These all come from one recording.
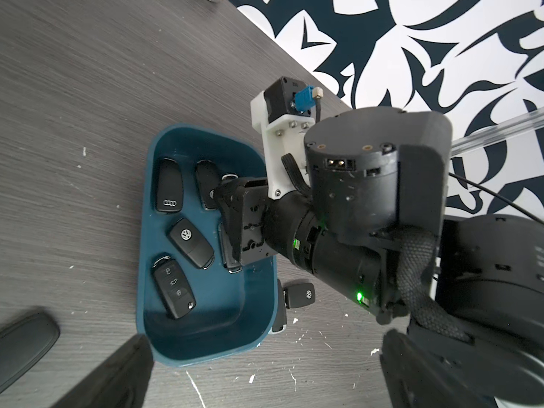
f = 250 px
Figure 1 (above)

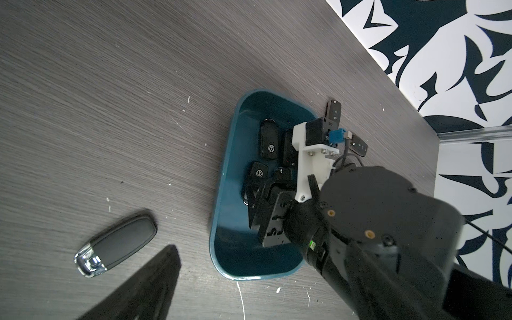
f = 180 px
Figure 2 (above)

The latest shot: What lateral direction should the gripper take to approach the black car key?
left
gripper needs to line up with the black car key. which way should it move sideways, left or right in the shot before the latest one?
left
